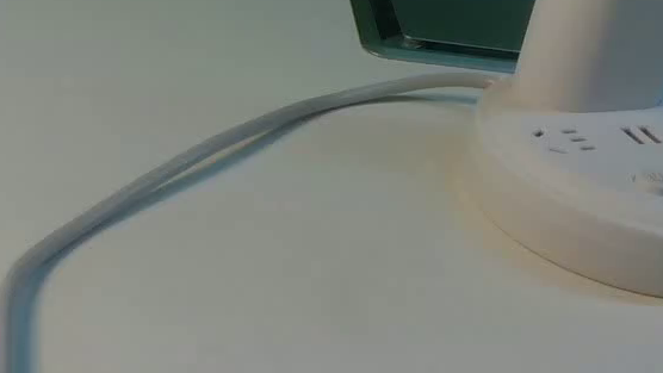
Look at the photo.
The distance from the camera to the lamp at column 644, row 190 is 16 in.
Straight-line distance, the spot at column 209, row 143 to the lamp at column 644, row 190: 7 in.
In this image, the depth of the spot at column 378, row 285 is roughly 15 in.
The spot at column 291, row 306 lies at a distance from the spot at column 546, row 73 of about 6 in.
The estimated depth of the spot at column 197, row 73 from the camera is 19 in.
